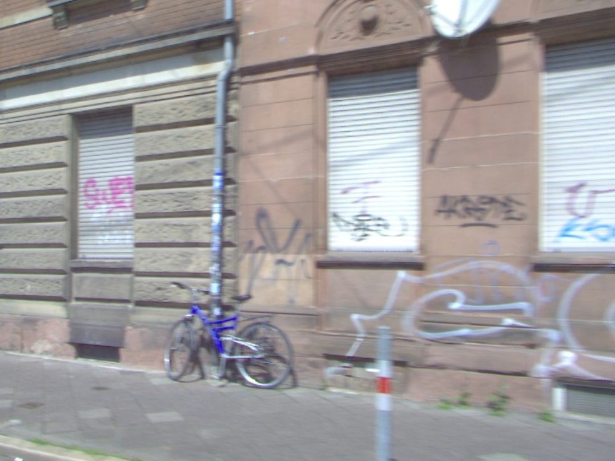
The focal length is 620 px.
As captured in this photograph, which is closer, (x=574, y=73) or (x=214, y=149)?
(x=574, y=73)

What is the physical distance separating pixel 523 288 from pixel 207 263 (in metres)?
3.36

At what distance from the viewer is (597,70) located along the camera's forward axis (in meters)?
6.38

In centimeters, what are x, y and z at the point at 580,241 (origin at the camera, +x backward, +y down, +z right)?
(-637, 10, 249)

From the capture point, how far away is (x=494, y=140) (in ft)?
20.9

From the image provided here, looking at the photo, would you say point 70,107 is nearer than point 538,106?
No

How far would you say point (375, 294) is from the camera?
6778mm

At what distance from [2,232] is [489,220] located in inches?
260

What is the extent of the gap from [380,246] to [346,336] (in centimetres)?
102

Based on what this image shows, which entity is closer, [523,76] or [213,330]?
[523,76]

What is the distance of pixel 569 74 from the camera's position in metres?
6.47

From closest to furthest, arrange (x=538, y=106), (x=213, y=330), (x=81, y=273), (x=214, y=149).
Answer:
1. (x=538, y=106)
2. (x=213, y=330)
3. (x=214, y=149)
4. (x=81, y=273)

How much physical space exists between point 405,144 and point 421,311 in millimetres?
1710

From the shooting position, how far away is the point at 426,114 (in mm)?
6680

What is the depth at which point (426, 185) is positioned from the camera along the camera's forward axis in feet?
21.9

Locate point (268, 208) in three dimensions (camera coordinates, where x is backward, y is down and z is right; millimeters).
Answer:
(-7145, -242, -462)

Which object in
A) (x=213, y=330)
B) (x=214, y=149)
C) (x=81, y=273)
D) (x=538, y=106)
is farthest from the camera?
(x=81, y=273)

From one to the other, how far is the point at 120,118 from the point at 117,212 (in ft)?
4.07

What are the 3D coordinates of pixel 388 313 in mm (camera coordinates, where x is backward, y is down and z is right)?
(-6688, 825, 806)

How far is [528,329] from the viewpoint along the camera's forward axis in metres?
6.17

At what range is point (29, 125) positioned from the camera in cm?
846

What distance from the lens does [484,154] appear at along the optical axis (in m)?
6.42

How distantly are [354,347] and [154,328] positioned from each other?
2568 millimetres
